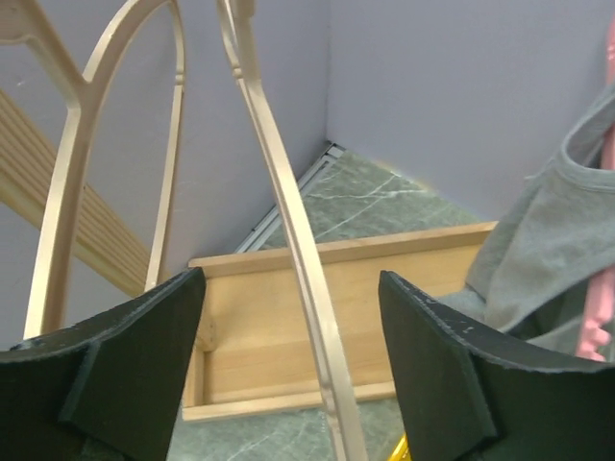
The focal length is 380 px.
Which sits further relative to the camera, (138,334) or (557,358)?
(138,334)

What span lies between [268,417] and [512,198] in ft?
1.685

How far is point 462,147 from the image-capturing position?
23.93 inches

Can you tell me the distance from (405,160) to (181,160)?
424mm

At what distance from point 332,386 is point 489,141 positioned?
0.554m

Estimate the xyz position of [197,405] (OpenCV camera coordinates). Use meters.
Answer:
(-0.146, 0.232, 0.502)

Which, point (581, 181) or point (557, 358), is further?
point (581, 181)

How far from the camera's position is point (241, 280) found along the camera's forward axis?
63.2 centimetres

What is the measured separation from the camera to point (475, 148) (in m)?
0.595

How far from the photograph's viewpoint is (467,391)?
69 mm

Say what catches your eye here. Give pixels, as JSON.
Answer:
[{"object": "hanger", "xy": [285, 206]}]

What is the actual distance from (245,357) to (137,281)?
282mm

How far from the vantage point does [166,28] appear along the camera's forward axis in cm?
35.5

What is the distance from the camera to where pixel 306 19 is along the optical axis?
53.4 centimetres

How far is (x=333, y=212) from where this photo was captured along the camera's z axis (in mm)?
702

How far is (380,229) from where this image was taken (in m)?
0.680

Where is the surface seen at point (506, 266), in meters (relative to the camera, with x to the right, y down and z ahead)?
(0.195, 0.033, 0.363)

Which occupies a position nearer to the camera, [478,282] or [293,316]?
[478,282]
